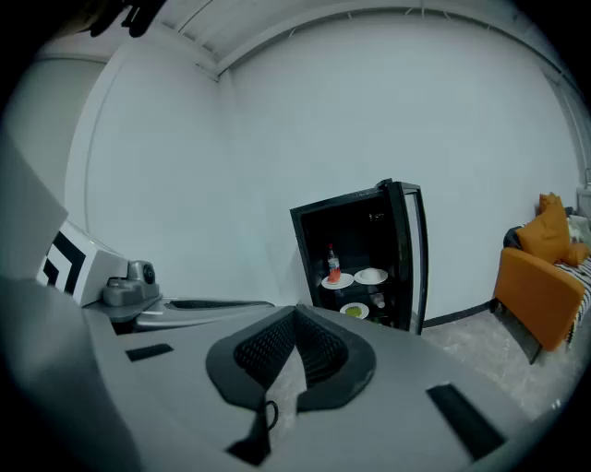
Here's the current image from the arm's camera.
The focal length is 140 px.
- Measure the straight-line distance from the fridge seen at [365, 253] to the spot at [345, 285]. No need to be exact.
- 0.27 m
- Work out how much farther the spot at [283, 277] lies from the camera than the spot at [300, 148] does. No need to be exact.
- 0.20 m
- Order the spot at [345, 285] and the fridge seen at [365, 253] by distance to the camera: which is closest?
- the spot at [345, 285]
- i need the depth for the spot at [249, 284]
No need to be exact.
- 0.97 m
